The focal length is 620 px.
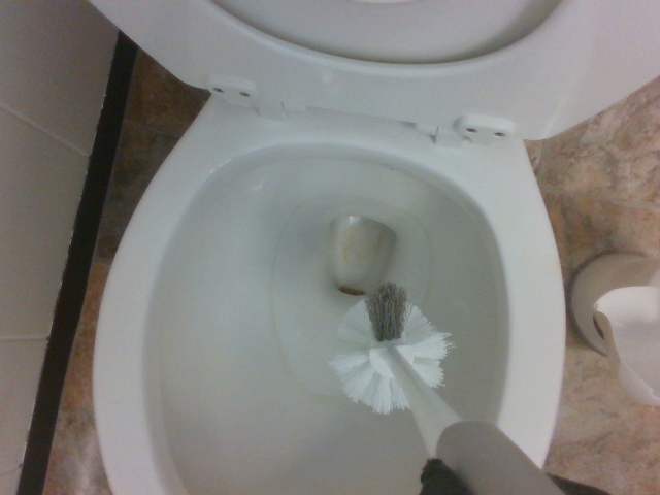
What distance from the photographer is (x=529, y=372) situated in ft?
1.524

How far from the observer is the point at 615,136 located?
2.837 feet

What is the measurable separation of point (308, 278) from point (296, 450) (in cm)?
18.8

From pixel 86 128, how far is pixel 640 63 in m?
0.694

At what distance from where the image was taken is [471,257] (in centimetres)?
54.6

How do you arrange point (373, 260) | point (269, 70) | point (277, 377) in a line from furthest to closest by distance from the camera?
point (373, 260), point (277, 377), point (269, 70)

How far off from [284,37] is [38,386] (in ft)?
2.073

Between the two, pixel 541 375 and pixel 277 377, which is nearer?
pixel 541 375

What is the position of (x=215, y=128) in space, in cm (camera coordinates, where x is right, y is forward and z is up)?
(-9.7, 51.5, 9.4)

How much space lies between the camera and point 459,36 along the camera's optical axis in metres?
0.372

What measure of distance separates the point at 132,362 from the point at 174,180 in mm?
148

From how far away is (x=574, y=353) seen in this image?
83.2 cm

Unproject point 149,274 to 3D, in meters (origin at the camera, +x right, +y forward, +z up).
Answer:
(-0.147, 0.502, -0.026)

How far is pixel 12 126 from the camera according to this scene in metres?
0.668

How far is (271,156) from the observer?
20.86 inches

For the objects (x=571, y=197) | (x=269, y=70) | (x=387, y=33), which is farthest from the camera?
(x=571, y=197)

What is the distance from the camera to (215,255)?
0.593 meters

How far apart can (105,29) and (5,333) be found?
16.30 inches

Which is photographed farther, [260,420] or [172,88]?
[172,88]

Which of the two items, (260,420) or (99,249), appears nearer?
(260,420)

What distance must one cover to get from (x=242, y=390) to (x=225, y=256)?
0.432 ft

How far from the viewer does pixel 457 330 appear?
57.9cm

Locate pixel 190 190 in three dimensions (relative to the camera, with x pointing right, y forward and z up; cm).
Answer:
(-11.6, 51.1, 4.3)
